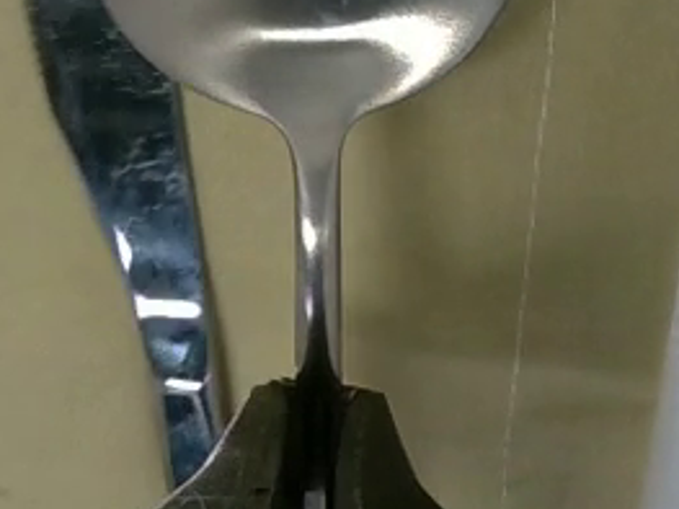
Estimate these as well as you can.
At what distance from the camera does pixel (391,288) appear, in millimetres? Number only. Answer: 156
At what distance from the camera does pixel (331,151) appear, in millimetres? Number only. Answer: 125
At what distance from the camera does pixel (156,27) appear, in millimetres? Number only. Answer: 121
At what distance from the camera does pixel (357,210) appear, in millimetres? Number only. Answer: 152
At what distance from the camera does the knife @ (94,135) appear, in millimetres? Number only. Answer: 155
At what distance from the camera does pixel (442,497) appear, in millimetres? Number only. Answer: 172
